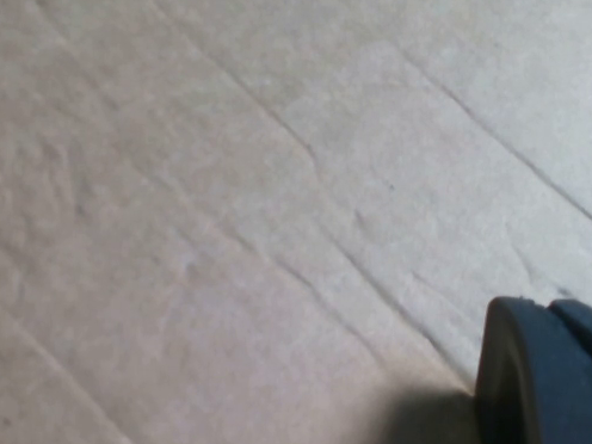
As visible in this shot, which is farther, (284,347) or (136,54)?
(136,54)

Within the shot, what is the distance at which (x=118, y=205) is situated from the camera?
0.460ft

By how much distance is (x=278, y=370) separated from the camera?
133 mm

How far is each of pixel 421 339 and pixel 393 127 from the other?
0.060 m

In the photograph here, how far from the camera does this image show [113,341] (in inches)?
4.88

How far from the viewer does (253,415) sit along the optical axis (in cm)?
12.7

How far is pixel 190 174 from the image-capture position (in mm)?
152

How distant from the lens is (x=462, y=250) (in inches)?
6.67

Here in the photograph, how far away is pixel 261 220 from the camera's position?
152mm

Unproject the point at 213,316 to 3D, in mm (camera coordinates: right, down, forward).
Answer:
(-15, 18, 134)

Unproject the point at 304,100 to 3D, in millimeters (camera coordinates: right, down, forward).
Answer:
(2, -30, 179)

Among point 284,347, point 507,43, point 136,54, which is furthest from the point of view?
point 507,43

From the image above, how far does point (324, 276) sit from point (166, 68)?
0.062m

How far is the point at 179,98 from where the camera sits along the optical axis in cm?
16.3

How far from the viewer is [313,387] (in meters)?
0.134

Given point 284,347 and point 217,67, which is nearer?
point 284,347

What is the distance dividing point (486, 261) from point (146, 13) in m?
0.100

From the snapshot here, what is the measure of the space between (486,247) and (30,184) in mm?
103

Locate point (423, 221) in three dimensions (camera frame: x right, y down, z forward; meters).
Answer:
(0.029, 0.000, 0.170)

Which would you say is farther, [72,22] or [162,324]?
[72,22]

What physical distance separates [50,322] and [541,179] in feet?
0.435

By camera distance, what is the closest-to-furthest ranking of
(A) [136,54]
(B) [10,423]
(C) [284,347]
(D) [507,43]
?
(B) [10,423], (C) [284,347], (A) [136,54], (D) [507,43]

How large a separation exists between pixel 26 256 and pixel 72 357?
0.82 inches
